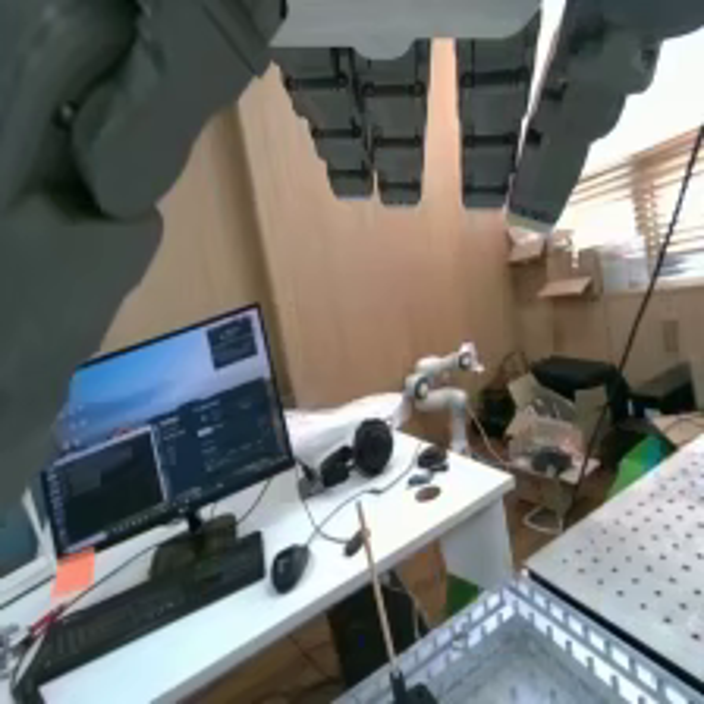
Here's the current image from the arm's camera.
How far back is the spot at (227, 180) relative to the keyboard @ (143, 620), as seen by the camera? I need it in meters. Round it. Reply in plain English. I'd say 2.0 meters.
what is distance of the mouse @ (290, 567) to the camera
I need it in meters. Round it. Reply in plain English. Its depth is about 0.8 meters.
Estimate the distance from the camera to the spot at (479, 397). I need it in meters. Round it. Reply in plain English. I'd estimate 3.5 meters.
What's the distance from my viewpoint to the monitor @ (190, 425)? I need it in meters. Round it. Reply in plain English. Estimated at 1.0 meters.
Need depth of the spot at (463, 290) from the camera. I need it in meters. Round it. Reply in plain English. I'd estimate 3.4 meters.
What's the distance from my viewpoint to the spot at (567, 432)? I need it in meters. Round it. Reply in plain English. About 2.3 meters from the camera.
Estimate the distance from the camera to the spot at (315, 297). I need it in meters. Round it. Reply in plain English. Roughly 2.8 meters.
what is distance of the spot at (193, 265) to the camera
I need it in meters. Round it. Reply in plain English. Roughly 2.7 meters.
